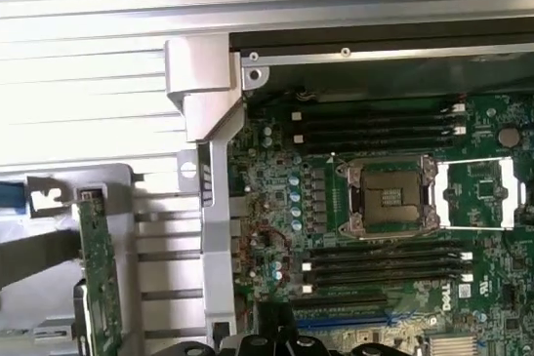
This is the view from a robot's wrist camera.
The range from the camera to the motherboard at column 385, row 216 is 36 centimetres.
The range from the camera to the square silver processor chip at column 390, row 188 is 36 centimetres.
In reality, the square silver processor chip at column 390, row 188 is 8 centimetres wide.
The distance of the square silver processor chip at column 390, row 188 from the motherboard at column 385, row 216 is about 3 centimetres.
